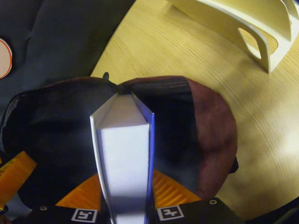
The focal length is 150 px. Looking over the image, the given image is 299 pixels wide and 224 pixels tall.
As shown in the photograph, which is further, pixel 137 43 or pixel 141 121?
pixel 137 43

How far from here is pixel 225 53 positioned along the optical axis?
218mm

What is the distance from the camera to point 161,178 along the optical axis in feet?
0.395

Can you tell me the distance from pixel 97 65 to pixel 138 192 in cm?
59.4

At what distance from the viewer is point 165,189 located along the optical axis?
10.0cm

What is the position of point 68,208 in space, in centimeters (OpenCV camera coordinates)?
(-4.4, 6.7, 5.9)

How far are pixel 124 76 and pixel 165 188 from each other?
392 mm

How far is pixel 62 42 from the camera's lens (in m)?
0.382

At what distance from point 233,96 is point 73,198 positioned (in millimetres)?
256

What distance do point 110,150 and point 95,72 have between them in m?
0.573

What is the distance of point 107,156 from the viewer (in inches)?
3.20

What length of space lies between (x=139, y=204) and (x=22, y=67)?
57.1cm

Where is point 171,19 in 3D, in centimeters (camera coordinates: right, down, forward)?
(6.7, -25.9, 29.9)

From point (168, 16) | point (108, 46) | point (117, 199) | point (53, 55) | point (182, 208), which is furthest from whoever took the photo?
point (108, 46)

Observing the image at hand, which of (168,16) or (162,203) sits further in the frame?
(168,16)

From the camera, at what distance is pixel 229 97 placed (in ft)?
0.728

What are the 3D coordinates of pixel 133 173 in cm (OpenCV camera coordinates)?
(-0.9, 4.5, 8.7)

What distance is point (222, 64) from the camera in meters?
0.227

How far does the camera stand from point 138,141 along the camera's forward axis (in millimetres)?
82

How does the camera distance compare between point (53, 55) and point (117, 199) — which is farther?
point (53, 55)

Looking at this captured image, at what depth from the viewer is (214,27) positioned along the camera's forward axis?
0.659ft

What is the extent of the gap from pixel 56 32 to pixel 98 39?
0.173 metres

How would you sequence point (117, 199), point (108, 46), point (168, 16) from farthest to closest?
point (108, 46) > point (168, 16) > point (117, 199)
